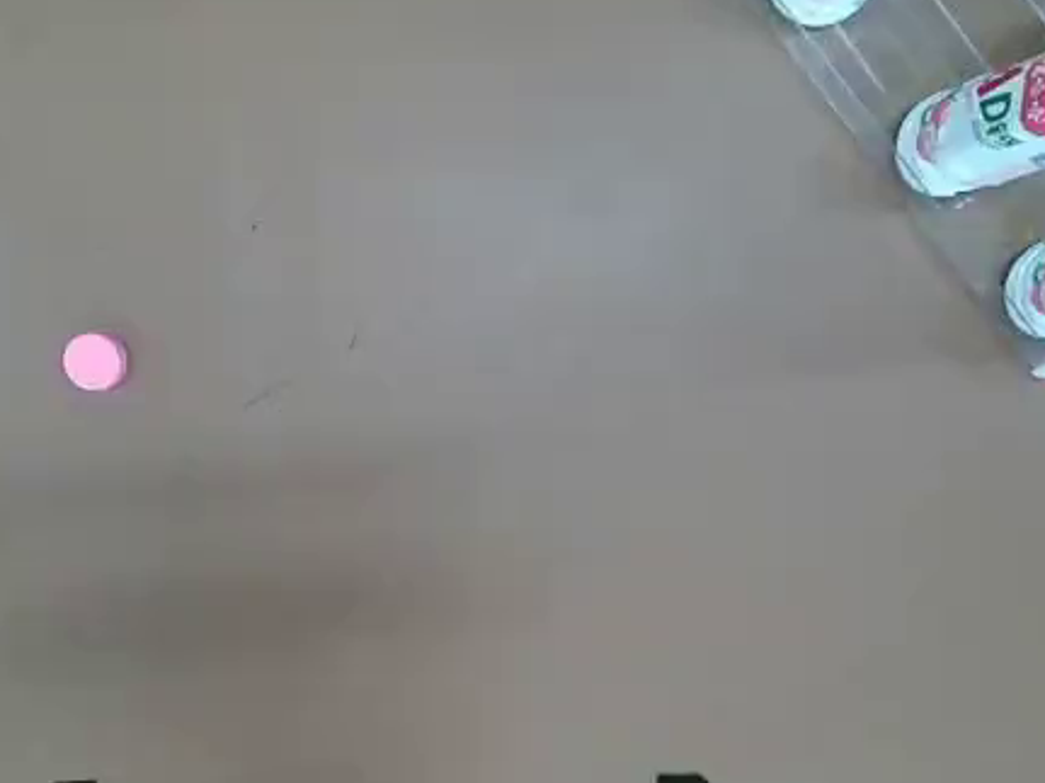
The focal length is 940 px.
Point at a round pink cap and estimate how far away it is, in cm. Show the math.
Pixel: (93, 355)
Edge pixels: (64, 362), (127, 362)
Size in the image = 127 - 64 = 63 px
Physical size ≈ 4.3 cm
Distance from the camera = focal length × physical size / size in the image = 940 × 4.3 / 63 = 64.2 cm
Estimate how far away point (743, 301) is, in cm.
63.3
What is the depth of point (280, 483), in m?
0.653
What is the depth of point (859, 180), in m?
0.621
